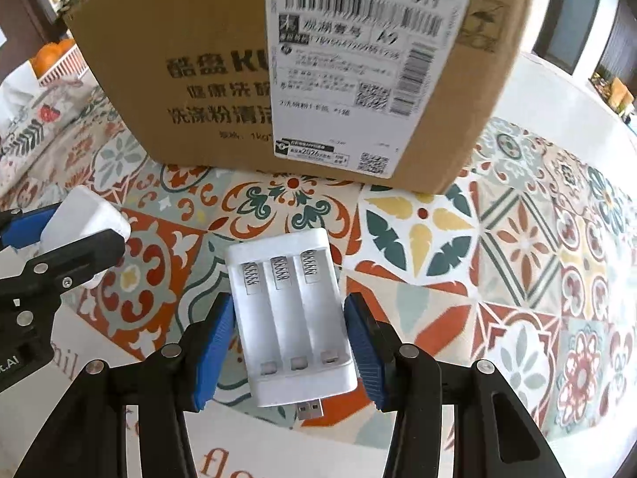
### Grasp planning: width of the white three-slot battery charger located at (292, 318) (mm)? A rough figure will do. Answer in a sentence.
The real width of the white three-slot battery charger located at (292, 318) is roughly 46 mm.

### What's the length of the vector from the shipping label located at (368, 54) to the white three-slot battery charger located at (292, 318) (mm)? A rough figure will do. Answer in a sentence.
The straight-line distance between the shipping label located at (368, 54) and the white three-slot battery charger located at (292, 318) is 116 mm.

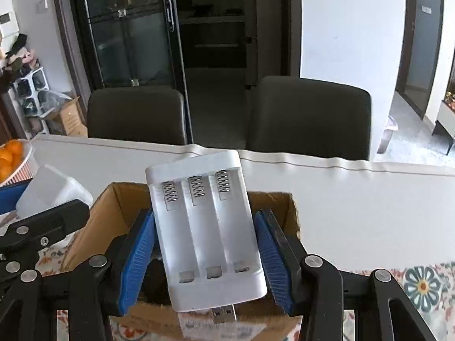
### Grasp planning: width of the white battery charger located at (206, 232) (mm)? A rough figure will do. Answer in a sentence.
The real width of the white battery charger located at (206, 232) is roughly 46 mm.

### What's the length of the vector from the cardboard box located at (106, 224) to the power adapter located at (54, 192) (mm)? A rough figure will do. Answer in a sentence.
The straight-line distance between the cardboard box located at (106, 224) and the power adapter located at (54, 192) is 188 mm.

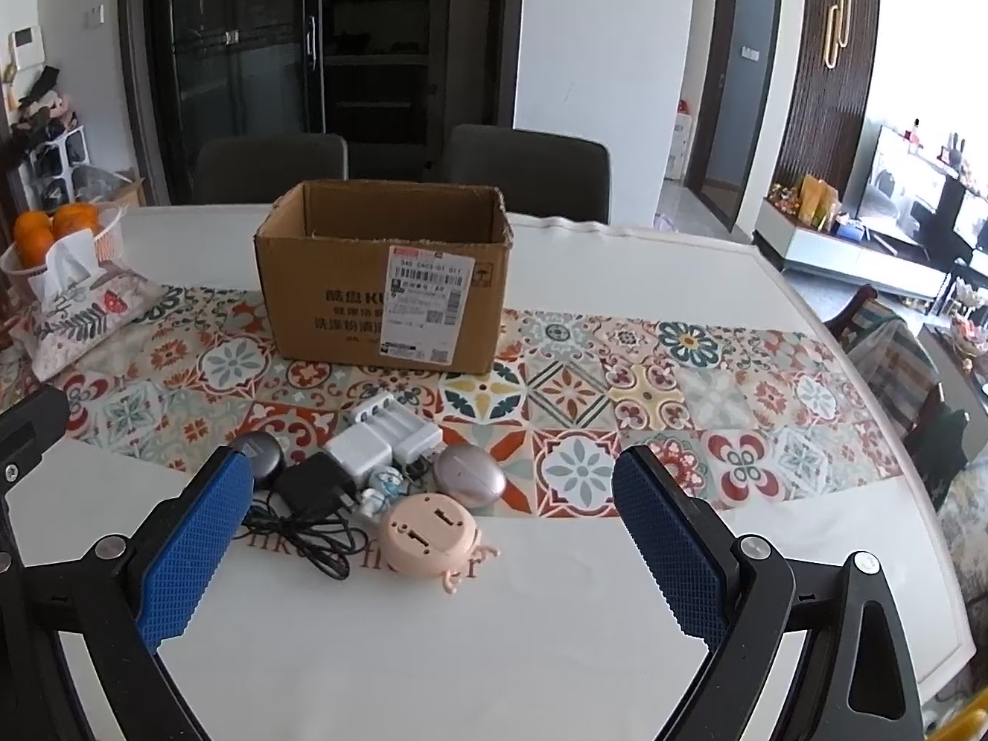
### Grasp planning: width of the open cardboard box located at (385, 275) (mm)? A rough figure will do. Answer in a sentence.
The real width of the open cardboard box located at (385, 275) is roughly 234 mm.

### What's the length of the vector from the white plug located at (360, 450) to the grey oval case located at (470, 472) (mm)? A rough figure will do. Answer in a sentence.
The straight-line distance between the white plug located at (360, 450) and the grey oval case located at (470, 472) is 92 mm.

